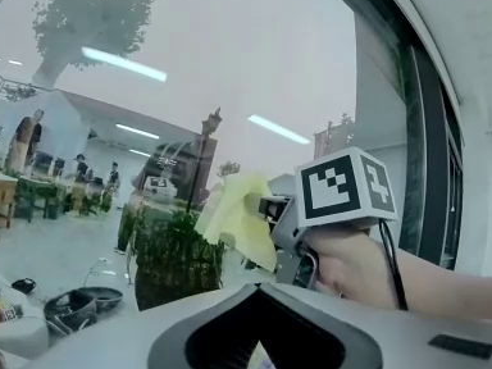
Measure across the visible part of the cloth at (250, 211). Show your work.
Real size ≈ 11.2 cm
Opposite edges: (233, 248), (266, 179)
Size in the image = sqrt((266 - 233)^2 + (248 - 179)^2) = 76 px
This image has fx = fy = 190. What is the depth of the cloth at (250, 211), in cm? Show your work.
Depth = focal length * real size / size in the image = 190 * 11.2 / 76 = 28.0 cm
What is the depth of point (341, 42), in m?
0.77
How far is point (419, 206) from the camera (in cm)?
81.6
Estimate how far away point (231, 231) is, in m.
0.27
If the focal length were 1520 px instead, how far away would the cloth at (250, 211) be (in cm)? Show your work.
Depth = focal length * real size / size in the image = 1520 * 11.2 / 76 = 224.0 cm
